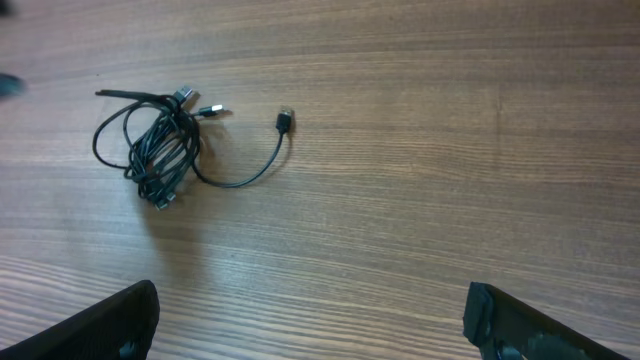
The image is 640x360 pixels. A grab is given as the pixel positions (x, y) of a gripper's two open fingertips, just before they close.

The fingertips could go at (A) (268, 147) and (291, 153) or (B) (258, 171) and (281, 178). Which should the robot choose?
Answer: A

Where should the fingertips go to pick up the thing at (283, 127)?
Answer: [[270, 143], [293, 148]]

